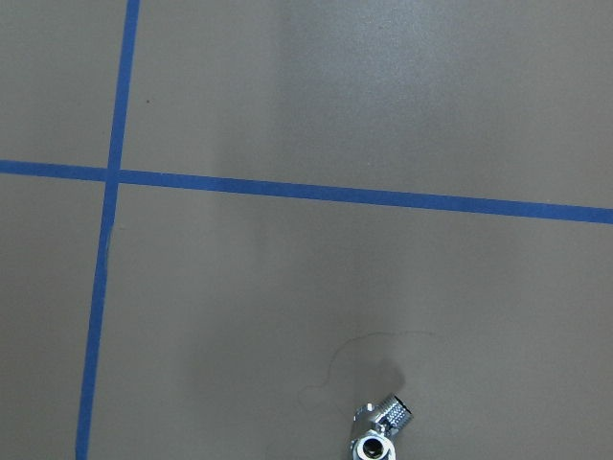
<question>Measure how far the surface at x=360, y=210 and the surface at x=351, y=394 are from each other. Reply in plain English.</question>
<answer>Close to 12.8 centimeters.</answer>
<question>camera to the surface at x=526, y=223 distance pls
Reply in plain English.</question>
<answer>It's roughly 29.8 centimeters from the lens.</answer>
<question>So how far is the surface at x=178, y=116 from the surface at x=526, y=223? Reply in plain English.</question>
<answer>The distance is about 25.7 centimeters.</answer>
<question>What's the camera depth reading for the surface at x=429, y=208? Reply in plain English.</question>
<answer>30.5 centimeters.</answer>
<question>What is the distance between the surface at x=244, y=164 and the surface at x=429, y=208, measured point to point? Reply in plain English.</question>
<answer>13.4 centimeters</answer>
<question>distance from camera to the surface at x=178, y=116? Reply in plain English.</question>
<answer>Depth: 32.5 centimeters.</answer>
